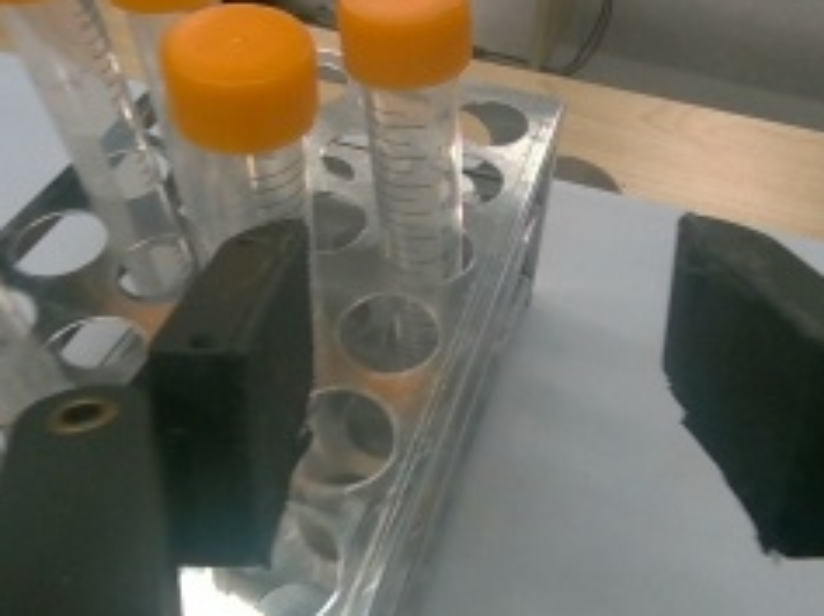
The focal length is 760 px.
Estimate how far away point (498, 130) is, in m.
0.18
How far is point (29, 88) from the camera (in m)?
0.31
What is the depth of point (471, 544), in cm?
19.0
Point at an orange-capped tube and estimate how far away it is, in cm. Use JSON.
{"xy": [234, 50], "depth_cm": 9.9}
